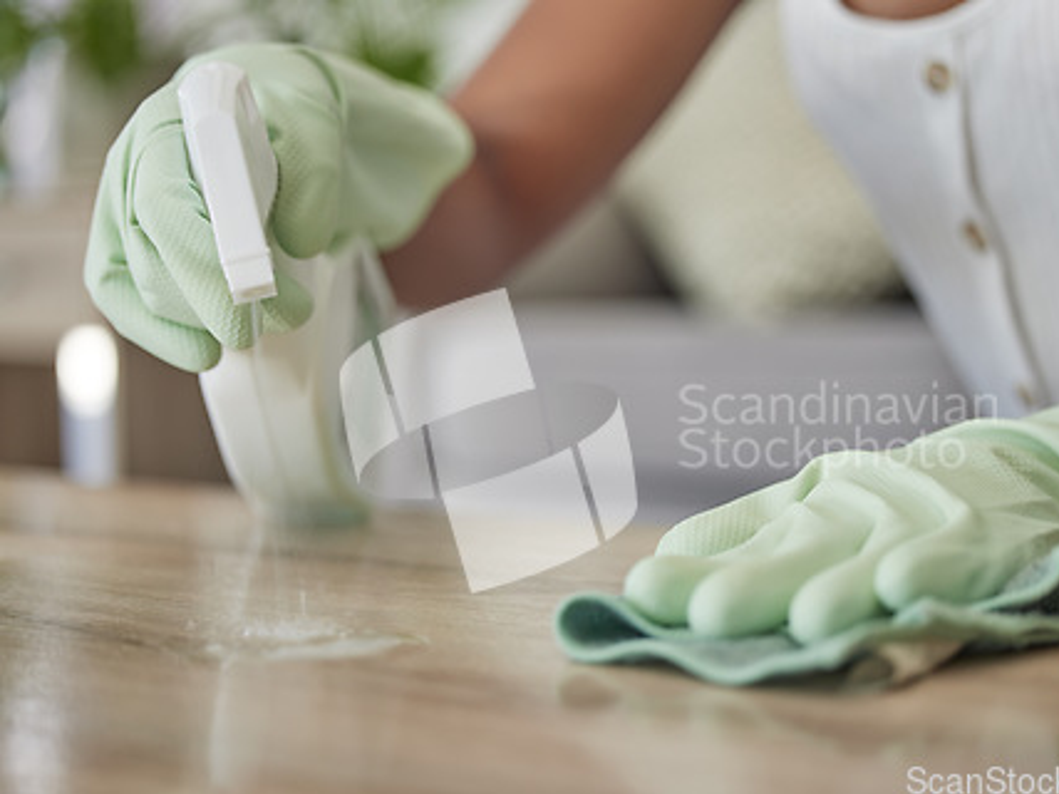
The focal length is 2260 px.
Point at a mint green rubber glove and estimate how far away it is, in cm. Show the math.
Position in the image: (313, 209)
Edge pixels: (95, 294), (432, 95)
Size in the image = √((432 - 95)² + (294 - 95)²) = 391 px
True size ≈ 16.0 cm
Distance from the camera = focal length · true size / size in the image = 2260 · 16.0 / 391 = 92.5 cm
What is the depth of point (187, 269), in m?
0.865
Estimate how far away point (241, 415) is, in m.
0.994
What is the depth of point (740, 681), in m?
0.695
